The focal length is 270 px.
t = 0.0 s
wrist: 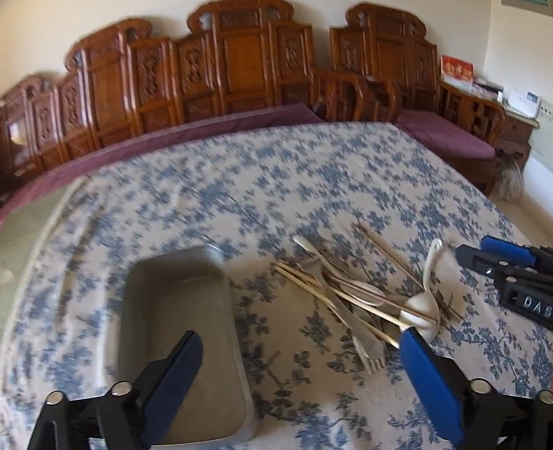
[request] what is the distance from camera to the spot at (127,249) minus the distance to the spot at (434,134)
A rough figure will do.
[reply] -567 millimetres
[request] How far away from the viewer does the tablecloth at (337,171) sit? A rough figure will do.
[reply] 521 millimetres
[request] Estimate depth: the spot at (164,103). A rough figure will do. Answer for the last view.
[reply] 1157 millimetres
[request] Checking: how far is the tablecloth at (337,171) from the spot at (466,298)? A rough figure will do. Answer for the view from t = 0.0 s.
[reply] 340 millimetres
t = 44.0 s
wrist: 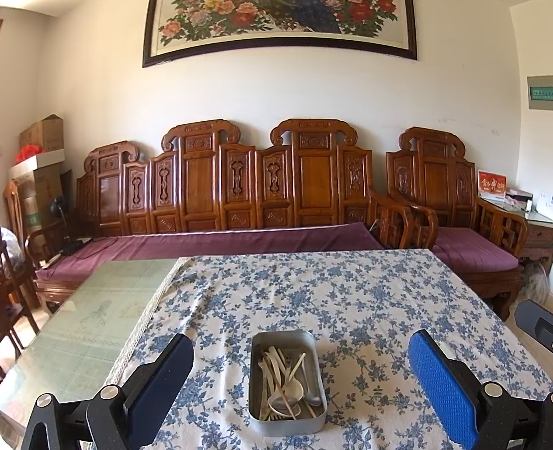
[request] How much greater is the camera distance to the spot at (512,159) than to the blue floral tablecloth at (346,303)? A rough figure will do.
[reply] 811 millimetres
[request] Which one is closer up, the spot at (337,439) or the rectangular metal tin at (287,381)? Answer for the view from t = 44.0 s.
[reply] The spot at (337,439)
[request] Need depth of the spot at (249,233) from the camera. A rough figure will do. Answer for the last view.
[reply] 1515 millimetres
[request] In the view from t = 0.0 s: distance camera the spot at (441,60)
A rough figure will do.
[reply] 1227 millimetres
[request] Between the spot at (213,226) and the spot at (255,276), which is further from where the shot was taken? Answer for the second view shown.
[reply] The spot at (213,226)
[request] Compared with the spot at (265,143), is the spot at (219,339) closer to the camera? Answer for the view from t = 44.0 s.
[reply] Yep
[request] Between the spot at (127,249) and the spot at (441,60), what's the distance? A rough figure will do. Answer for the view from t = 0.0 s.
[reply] 1863 millimetres
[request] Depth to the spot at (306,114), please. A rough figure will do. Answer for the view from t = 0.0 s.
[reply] 1153 millimetres
